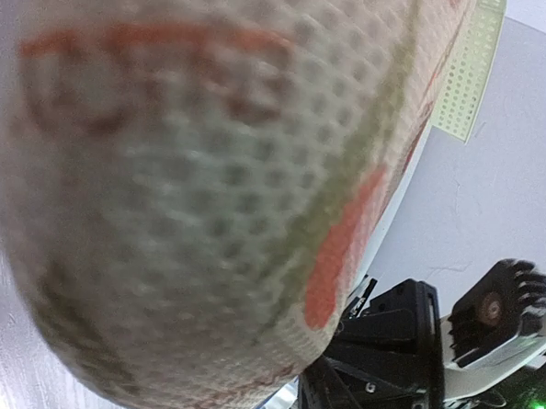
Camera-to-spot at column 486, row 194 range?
Approximately 597 mm.

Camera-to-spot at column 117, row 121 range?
Approximately 40 mm.

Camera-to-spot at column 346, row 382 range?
Approximately 157 mm.

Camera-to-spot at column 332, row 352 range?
Approximately 144 mm.

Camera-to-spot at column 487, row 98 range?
Approximately 577 mm.

